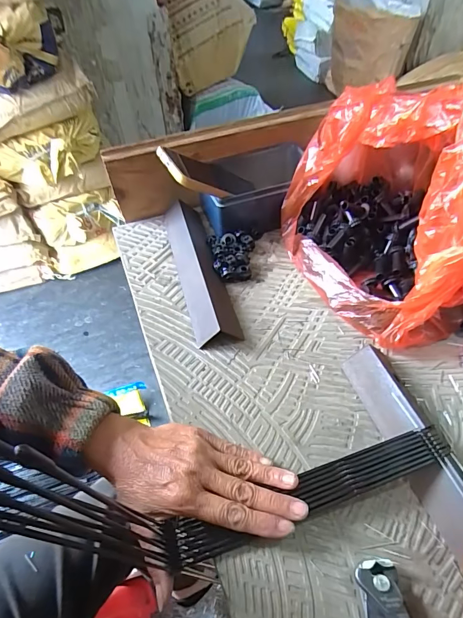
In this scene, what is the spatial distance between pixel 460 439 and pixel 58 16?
1934 millimetres

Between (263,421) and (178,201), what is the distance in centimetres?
33.9

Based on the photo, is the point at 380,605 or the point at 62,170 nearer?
the point at 380,605

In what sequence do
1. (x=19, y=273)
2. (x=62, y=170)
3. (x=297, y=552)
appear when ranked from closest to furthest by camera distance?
(x=297, y=552) → (x=62, y=170) → (x=19, y=273)

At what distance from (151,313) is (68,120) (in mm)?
1296

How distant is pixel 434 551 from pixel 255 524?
13.4cm

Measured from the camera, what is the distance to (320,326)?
1.370 ft

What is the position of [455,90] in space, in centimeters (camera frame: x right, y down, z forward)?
(20.1, -19.3, 37.4)

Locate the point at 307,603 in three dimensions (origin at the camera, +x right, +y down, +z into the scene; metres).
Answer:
(0.053, 0.205, 0.246)

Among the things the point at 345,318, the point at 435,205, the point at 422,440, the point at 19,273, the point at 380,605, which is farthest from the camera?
the point at 19,273

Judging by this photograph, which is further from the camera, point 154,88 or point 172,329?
point 154,88

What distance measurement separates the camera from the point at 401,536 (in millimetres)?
275

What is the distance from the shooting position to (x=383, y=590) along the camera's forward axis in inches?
9.46

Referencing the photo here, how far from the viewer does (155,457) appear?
0.29 meters

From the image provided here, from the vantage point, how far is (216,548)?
269mm

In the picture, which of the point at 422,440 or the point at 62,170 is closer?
the point at 422,440

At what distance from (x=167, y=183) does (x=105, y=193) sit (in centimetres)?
126.6

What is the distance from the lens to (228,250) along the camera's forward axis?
1.597ft

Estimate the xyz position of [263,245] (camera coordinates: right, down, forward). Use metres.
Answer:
(0.041, -0.078, 0.513)

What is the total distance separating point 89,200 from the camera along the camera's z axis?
5.300 feet

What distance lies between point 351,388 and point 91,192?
4.978 ft

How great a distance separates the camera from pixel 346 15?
92.03 inches

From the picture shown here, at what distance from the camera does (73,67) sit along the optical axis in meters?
1.32
